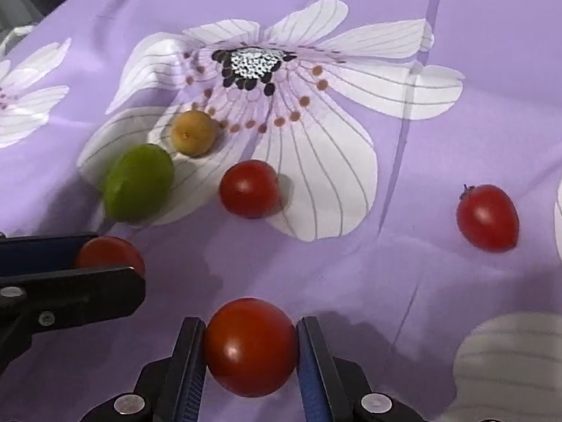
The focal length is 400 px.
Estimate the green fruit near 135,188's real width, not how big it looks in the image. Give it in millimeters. About 45 mm.
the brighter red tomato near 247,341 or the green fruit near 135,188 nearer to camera The brighter red tomato is closer to the camera.
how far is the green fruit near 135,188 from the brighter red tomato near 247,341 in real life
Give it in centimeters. Estimated: 11.8 cm.
